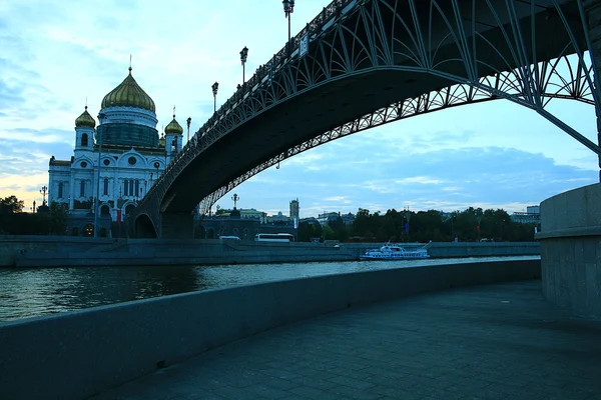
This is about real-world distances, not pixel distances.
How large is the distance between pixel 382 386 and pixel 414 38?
16409 millimetres

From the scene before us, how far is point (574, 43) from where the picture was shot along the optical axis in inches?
495

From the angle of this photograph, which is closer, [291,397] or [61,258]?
[291,397]

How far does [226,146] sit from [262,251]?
66.0 feet

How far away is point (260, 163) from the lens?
152ft

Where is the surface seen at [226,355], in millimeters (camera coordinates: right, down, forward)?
(-839, 1775, 5848)

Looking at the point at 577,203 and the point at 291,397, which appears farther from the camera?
the point at 577,203

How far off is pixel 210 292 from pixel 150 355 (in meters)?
1.18

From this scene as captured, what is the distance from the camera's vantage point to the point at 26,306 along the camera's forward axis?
19781 mm

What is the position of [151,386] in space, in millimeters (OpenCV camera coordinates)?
(-1360, 1708, 4691)

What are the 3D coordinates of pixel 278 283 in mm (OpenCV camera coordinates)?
(-323, 1254, 7691)

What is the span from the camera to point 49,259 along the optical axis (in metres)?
41.7

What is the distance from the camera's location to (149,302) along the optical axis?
5.14 meters

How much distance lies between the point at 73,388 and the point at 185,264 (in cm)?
4811

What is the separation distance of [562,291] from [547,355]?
12.9 feet

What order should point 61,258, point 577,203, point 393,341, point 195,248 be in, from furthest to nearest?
point 195,248
point 61,258
point 577,203
point 393,341

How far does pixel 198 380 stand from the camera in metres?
4.86

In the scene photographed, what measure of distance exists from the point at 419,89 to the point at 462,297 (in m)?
16.8

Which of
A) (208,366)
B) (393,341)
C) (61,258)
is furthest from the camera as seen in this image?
(61,258)

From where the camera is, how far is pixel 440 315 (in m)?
8.62

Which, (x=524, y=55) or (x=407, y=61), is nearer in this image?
(x=524, y=55)

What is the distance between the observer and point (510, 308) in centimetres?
952

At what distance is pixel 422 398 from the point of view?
168 inches
